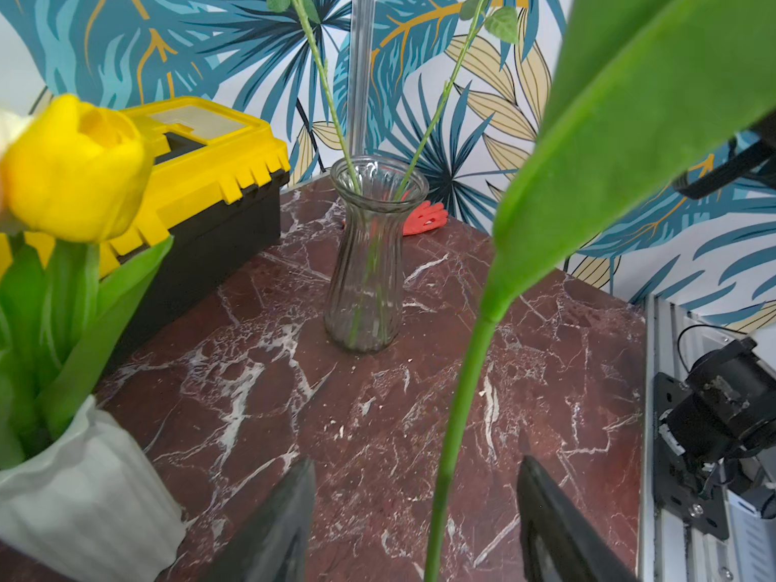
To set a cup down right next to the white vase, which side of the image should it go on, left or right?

Left

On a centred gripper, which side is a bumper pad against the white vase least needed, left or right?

Right

